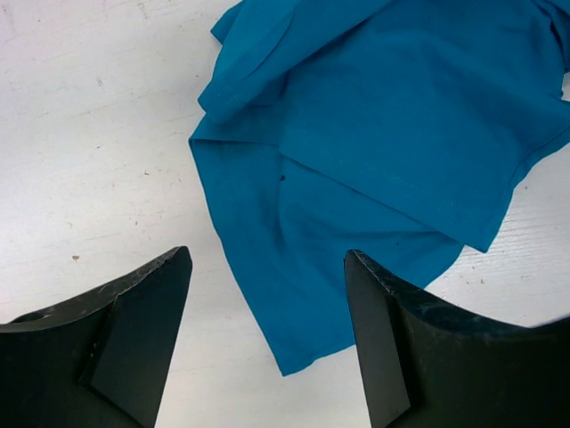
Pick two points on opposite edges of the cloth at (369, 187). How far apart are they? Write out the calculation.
True size: about 21.4 cm
Opposite edges: (204, 187), (513, 187)
Size in the image = 513 - 204 = 309 px
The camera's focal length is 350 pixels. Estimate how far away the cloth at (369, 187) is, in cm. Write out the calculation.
Distance from the camera = focal length * true size / size in the image = 350 * 21.4 / 309 = 24.2 cm
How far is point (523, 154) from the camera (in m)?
0.211
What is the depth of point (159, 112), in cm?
27.3
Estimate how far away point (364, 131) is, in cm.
22.7
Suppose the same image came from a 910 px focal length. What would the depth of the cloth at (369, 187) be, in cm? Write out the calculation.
Distance from the camera = focal length * true size / size in the image = 910 * 21.4 / 309 = 63.0 cm
